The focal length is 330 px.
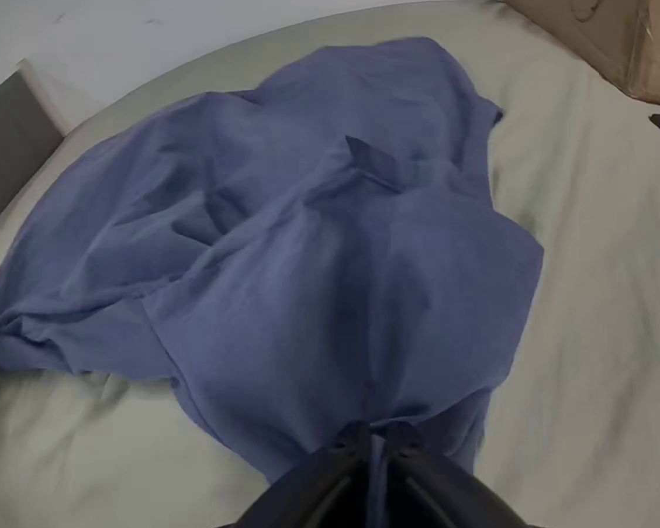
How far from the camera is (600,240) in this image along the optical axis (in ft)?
0.478

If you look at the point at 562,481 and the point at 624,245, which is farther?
the point at 624,245

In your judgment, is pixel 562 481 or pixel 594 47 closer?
pixel 562 481

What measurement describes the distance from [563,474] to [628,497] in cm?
3.5

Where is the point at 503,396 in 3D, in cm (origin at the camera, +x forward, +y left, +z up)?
(11.7, -7.1, -5.5)

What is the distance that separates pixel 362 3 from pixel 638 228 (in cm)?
84.5

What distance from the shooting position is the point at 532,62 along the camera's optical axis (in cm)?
30.1

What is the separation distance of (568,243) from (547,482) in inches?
4.90

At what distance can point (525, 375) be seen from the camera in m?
0.119

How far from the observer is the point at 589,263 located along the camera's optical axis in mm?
140

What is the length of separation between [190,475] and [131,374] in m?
0.062

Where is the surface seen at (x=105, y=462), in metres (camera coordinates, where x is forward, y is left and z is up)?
(0.144, 0.137, -0.111)

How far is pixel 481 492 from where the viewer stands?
0.059 meters

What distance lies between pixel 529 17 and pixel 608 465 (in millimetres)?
719

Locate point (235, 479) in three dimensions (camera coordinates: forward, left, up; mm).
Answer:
(125, 45, -94)

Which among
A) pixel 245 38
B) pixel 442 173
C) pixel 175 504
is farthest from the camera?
pixel 245 38

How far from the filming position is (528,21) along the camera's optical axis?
1.424 ft

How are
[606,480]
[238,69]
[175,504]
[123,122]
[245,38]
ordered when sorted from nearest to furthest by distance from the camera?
[606,480] < [175,504] < [238,69] < [123,122] < [245,38]

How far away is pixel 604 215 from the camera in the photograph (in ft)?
0.507

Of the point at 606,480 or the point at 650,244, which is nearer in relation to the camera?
the point at 606,480

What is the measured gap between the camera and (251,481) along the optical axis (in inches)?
4.83

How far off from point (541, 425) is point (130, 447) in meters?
0.207

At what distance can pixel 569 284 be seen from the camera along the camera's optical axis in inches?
5.40
